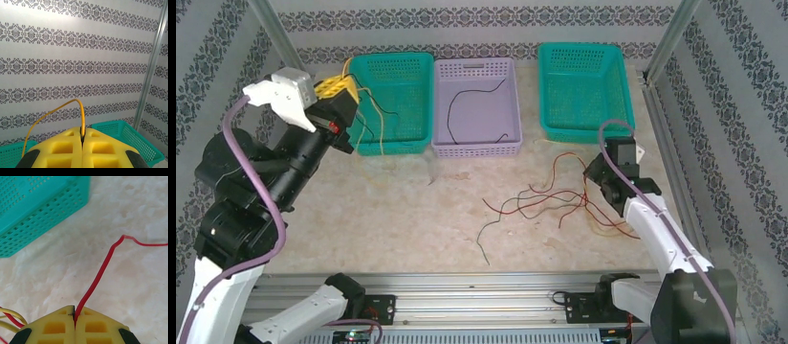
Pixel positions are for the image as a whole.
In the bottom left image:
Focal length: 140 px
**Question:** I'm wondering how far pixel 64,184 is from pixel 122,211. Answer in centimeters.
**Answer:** They're about 11.9 centimeters apart.

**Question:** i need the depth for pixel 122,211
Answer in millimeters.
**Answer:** Its depth is about 224 millimeters.

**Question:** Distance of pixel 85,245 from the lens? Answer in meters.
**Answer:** I'd say 0.226 meters.

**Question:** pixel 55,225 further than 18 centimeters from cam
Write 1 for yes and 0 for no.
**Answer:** 1

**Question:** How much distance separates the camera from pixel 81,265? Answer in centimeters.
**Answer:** Its depth is about 22.0 centimeters.

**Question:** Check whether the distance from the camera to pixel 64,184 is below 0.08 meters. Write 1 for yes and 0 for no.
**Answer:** 0

